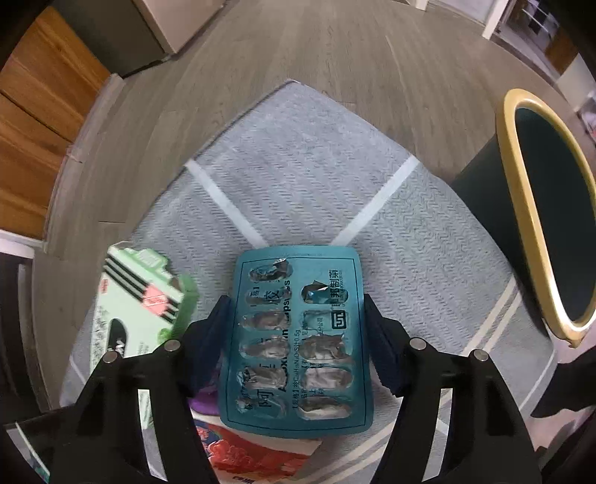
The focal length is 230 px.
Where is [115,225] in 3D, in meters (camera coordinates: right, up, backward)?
(-0.411, 0.042, -0.405)

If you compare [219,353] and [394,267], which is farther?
[394,267]

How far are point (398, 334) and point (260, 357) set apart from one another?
60 mm

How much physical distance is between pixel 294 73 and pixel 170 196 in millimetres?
478

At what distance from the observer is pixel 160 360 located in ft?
0.211

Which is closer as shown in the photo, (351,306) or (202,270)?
(351,306)

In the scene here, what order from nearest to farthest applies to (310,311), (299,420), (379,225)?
(299,420), (310,311), (379,225)

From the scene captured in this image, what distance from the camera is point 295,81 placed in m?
0.153

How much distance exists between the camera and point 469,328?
0.110 m

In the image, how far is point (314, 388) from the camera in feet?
0.268

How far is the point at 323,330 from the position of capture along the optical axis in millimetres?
98

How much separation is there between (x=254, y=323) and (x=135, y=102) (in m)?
0.757

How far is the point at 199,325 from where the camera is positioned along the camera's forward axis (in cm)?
8.8

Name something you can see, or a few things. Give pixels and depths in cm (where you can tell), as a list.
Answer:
- yellow-rimmed trash bin [522,223]
- grey cloth [317,179]: 13.3 cm
- purple wrapper [203,402]: 9.1 cm
- red printed packet [253,452]
- teal blister pack [296,335]: 9.7 cm

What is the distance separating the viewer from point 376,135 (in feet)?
0.441

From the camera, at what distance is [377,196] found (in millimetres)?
128

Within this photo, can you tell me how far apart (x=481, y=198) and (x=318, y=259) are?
0.575 feet

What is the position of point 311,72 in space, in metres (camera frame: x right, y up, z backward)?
(0.038, 0.404, -0.430)
